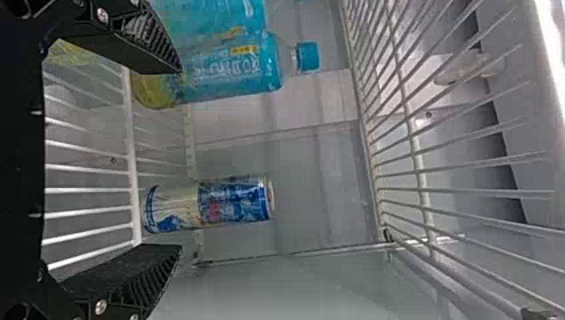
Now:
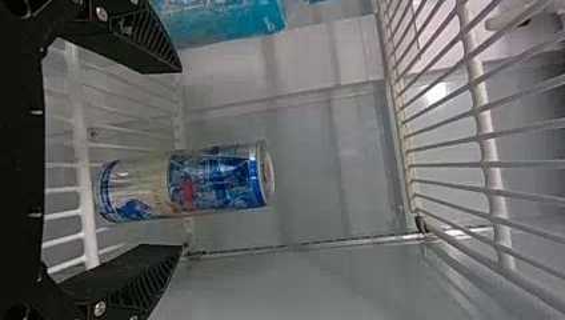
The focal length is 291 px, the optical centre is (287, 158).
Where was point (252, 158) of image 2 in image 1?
[261, 185]
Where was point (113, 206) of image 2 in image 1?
[155, 220]
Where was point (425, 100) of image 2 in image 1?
[390, 138]
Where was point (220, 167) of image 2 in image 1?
[237, 191]
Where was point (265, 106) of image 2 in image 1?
[263, 139]
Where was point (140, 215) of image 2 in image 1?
[174, 227]
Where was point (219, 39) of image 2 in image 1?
[233, 96]
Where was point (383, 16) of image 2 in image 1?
[356, 71]
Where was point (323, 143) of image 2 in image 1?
[310, 169]
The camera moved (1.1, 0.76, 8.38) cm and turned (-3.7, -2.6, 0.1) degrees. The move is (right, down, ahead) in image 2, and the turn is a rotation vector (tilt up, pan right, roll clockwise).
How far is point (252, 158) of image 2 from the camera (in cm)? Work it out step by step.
Same point in image 1: (261, 185)
Lens distortion: small
With the camera's turn undone = (261, 185) rotated by (3.7, 2.6, -0.1) degrees = (274, 166)
Disparity in x = 274 − 252 = 22 px
Pixels from centre = 274 − 287 = -13 px
Depth = (focal length × move right − pixels from centre × move ahead) ÷ disparity = (291 × 1.1 − (-13) × 8.38) ÷ 22 = (320.1 − (-108.94)) ÷ 22 = 429.04 ÷ 22 = 19.5 cm
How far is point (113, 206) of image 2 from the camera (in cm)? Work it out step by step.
Same point in image 1: (155, 220)
Lens distortion: small
With the camera's turn undone = (155, 220) rotated by (3.7, 2.6, -0.1) degrees = (172, 200)
Disparity in x = 172 − 113 = 59 px
Pixels from centre = 172 − 287 = -115 px
Depth = (focal length × move right − pixels from centre × move ahead) ÷ disparity = (291 × 1.1 − (-115) × 8.38) ÷ 59 = (320.1 − (-963.7)) ÷ 59 = 1283.8 ÷ 59 = 21.8 cm
